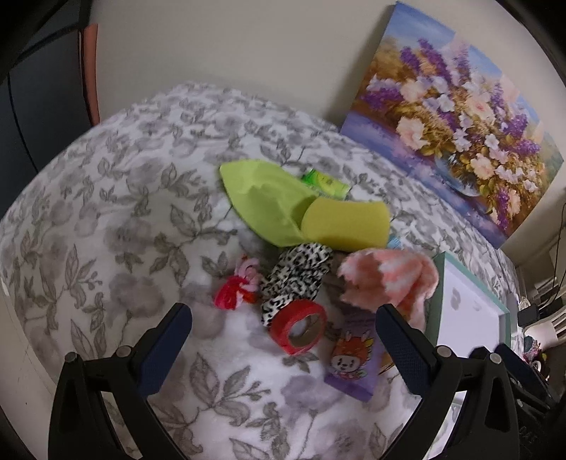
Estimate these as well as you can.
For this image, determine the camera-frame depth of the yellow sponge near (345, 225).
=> Around 0.227 metres
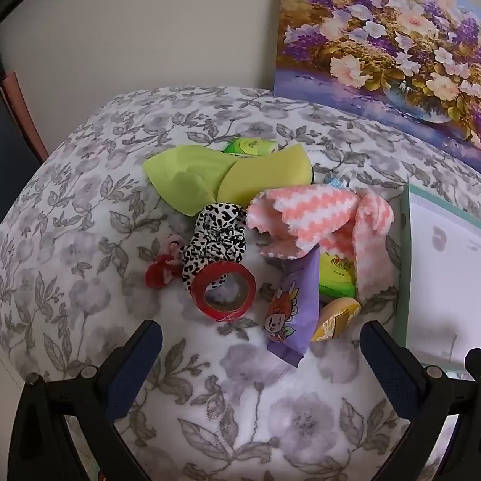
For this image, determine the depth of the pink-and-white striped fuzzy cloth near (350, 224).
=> Around 0.201 metres
